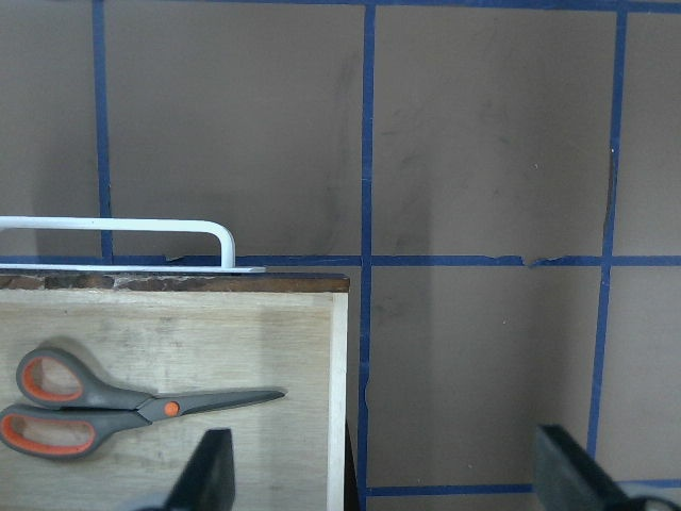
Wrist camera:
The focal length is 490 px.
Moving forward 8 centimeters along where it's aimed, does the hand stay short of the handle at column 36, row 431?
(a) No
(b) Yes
b
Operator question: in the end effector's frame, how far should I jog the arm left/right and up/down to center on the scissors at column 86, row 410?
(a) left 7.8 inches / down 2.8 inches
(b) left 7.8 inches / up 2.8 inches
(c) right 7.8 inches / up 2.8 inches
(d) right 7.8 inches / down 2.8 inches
a
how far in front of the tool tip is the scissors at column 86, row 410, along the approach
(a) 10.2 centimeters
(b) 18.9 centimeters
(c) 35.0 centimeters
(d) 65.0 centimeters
b
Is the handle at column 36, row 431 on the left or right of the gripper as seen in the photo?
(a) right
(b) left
b
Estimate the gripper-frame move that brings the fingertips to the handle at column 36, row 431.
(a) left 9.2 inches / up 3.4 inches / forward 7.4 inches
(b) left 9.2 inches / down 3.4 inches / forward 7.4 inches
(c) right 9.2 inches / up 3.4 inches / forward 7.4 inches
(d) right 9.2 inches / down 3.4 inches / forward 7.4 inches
b
